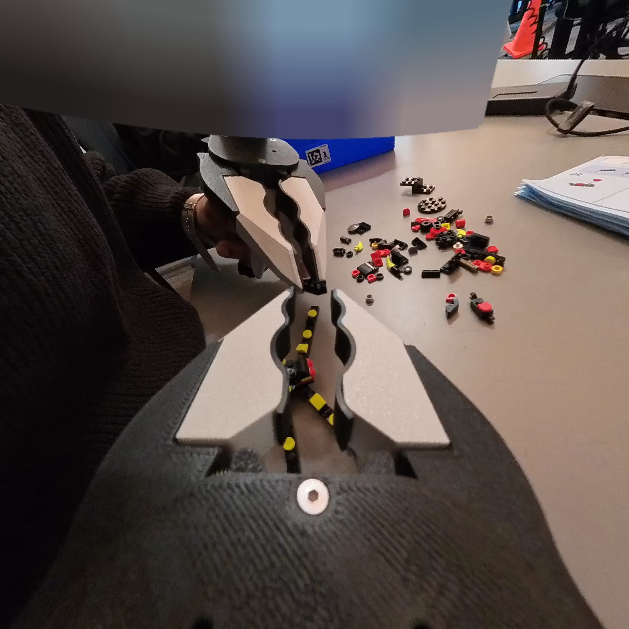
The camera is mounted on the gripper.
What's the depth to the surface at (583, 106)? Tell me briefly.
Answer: The surface at (583, 106) has a depth from the camera of 32.0 centimetres.
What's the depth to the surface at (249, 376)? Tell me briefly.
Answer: The surface at (249, 376) has a depth from the camera of 8.0 centimetres.
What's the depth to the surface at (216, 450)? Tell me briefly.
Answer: The surface at (216, 450) has a depth from the camera of 6.1 centimetres.
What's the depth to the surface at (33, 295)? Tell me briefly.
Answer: The surface at (33, 295) has a depth from the camera of 13.2 centimetres.
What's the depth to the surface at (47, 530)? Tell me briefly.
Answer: The surface at (47, 530) has a depth from the camera of 13.4 centimetres.
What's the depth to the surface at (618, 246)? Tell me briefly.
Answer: The surface at (618, 246) has a depth from the camera of 21.0 centimetres.
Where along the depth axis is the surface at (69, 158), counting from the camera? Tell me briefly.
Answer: Along the camera's viewing axis, the surface at (69, 158) is 19.2 centimetres out.
